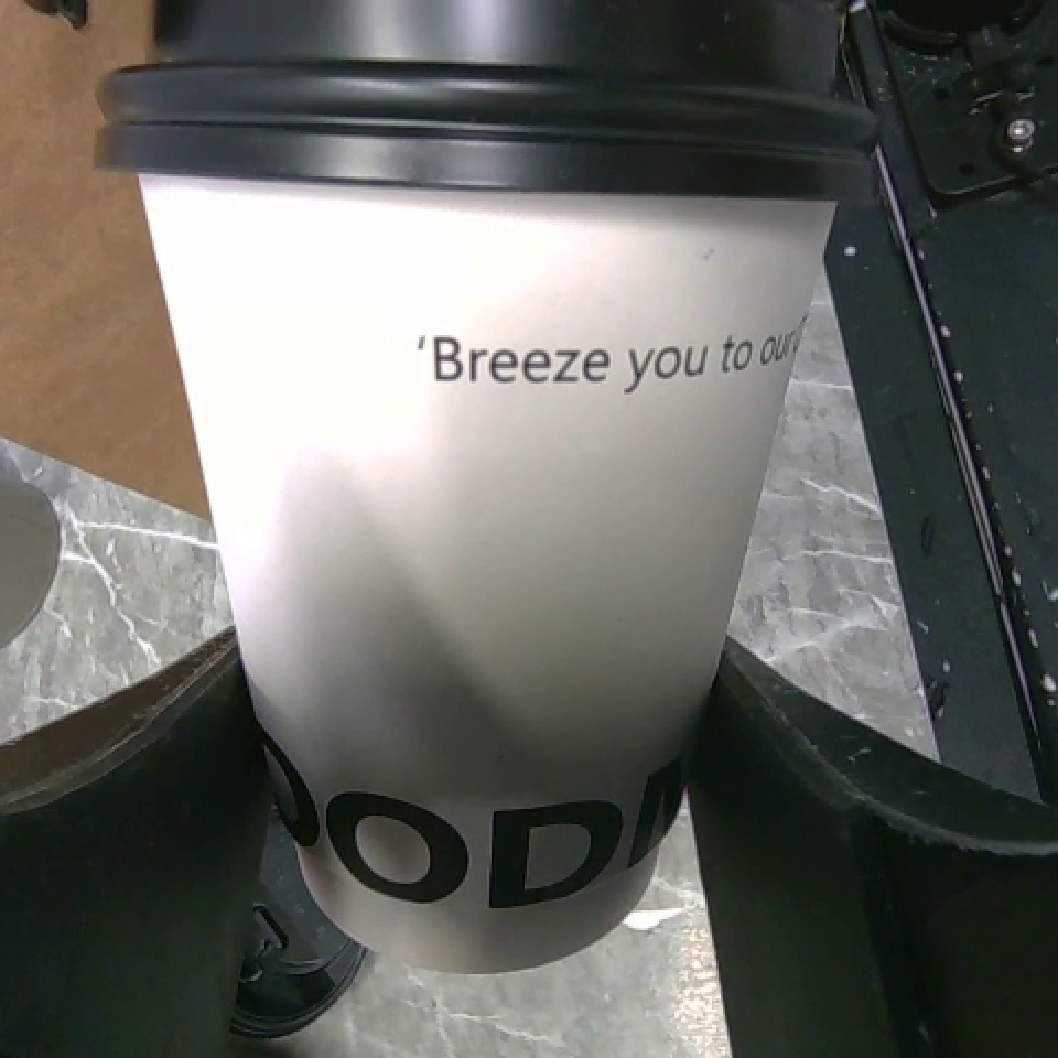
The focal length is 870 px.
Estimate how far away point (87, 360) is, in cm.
26.8
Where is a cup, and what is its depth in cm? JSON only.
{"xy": [490, 247], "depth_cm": 6.9}
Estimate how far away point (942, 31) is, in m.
0.37
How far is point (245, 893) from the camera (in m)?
0.12
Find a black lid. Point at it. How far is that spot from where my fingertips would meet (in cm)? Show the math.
Where the fingertips would meet: at (489, 637), depth ≈ 14.9 cm
Black lid: at (622, 98), depth ≈ 6.4 cm
Ahead = object depth - fingertip depth = 6.4 - 14.9 = -8.5 cm
Right of the fingertips ≈ 1.3 cm
Down from the fingertips ≈ -5.0 cm
Total distance = √(ahead² + right² + down²) = √((-8.5)² + 1.3² + (-5.0)²) = 9.9 cm
